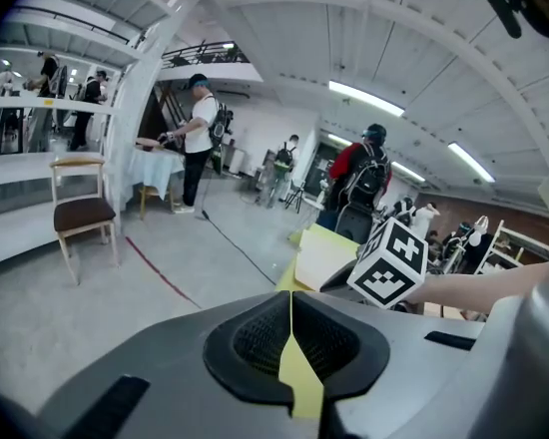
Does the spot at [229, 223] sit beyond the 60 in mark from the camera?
yes
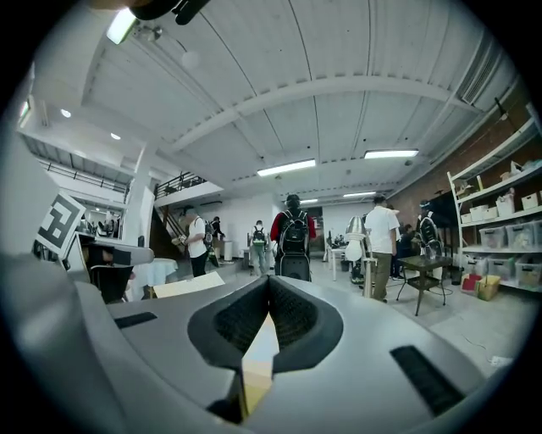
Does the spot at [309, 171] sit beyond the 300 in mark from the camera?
no
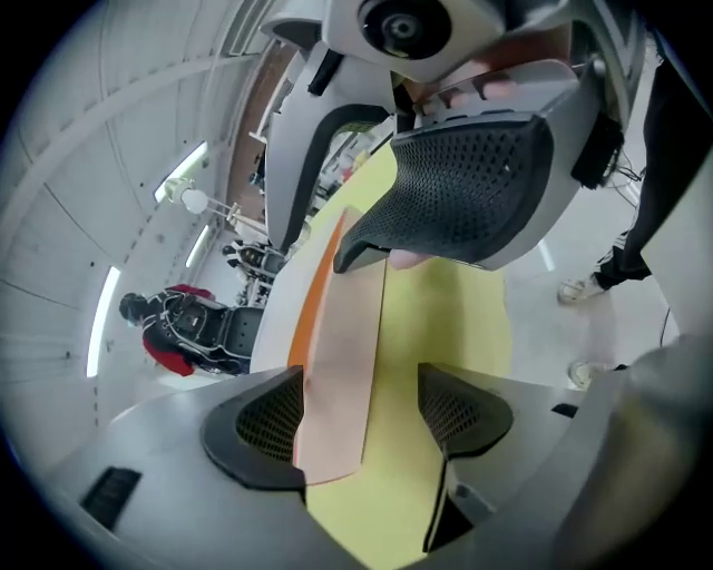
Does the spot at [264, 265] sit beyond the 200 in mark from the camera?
no
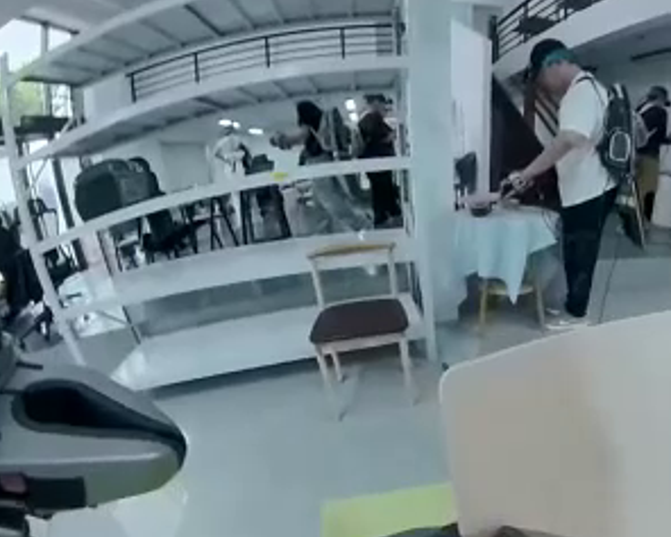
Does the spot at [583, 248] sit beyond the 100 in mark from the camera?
no
